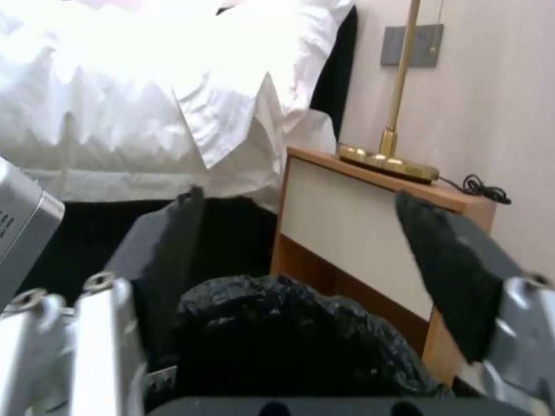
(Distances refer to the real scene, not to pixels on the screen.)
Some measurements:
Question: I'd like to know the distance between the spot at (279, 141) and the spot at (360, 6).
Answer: 60.9 cm

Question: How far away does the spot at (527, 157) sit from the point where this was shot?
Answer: 71.8 cm

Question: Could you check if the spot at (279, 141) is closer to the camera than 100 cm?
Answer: Yes

